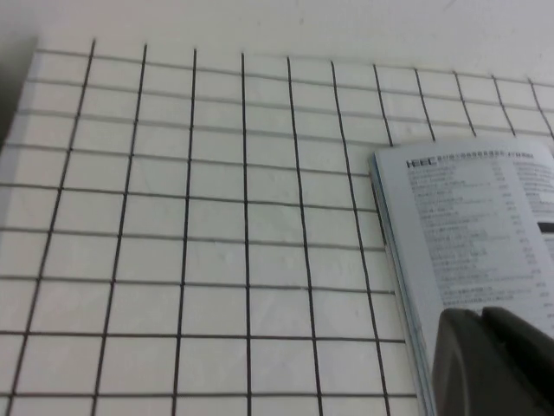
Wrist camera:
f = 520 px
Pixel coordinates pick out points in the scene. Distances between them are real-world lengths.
<question>Distance between the point at [182, 282] and the point at [160, 376] please</question>
<answer>~72mm</answer>
<question>Given the point at [160, 376] and the point at [355, 225], return the one closer to the camera.</question>
<answer>The point at [160, 376] sits closer.</answer>
<question>Distance of the point at [268, 52] from the lens?</question>
<answer>Approximately 568mm.</answer>
<question>Which is the far one, the point at [109, 308] or the point at [377, 178]?</question>
<answer>The point at [377, 178] is further away.</answer>
<question>Estimate depth: the point at [182, 282].</question>
<answer>It's 395mm away.</answer>
